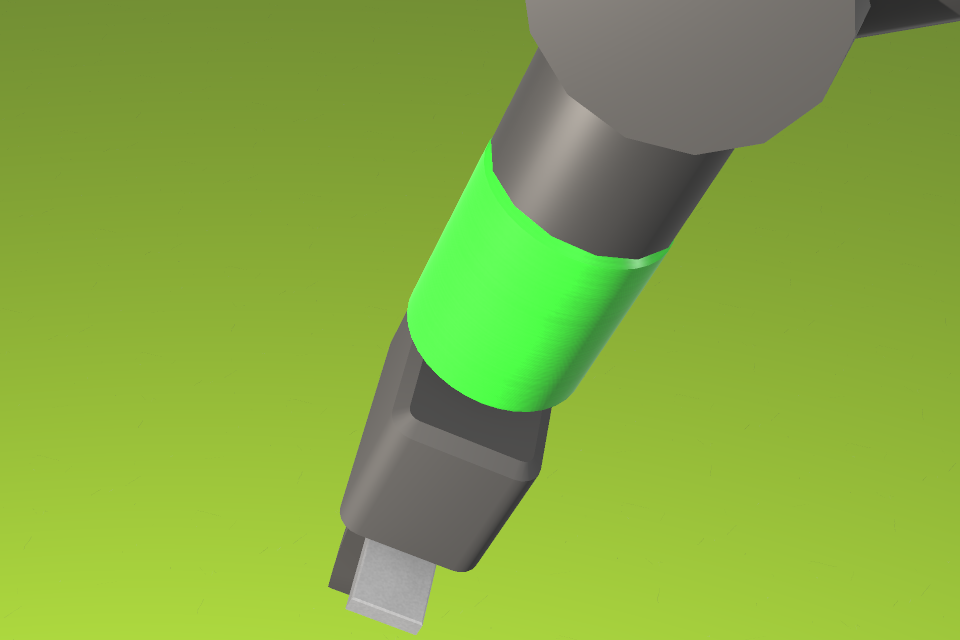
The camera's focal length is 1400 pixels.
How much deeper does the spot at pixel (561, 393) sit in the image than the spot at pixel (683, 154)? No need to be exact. 6 cm.
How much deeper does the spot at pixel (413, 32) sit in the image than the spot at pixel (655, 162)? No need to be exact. 243 cm.
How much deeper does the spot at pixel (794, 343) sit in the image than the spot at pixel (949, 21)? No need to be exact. 170 cm.
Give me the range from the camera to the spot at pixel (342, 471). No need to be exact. 172 cm.
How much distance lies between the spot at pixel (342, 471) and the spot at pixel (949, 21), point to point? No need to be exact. 149 cm.
